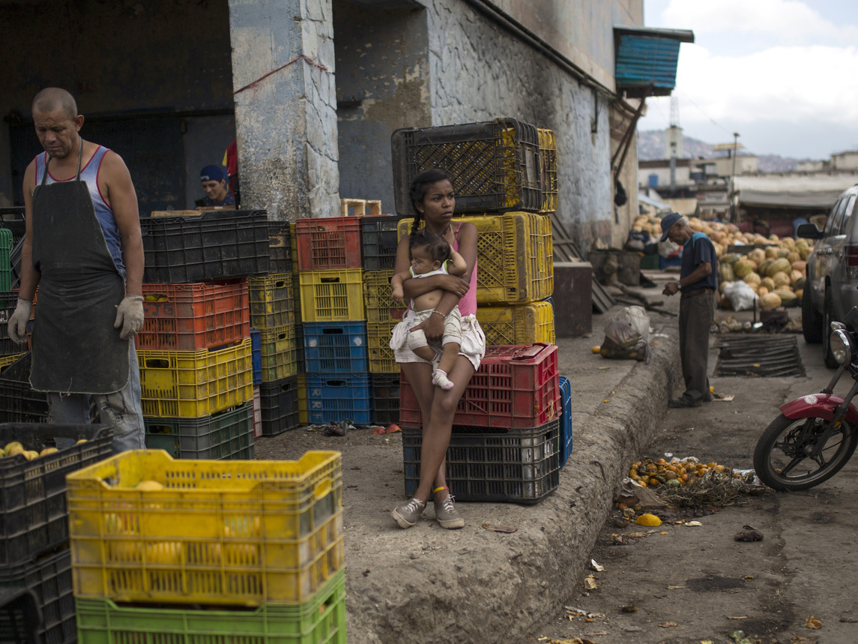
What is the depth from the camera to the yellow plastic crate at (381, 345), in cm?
669.9
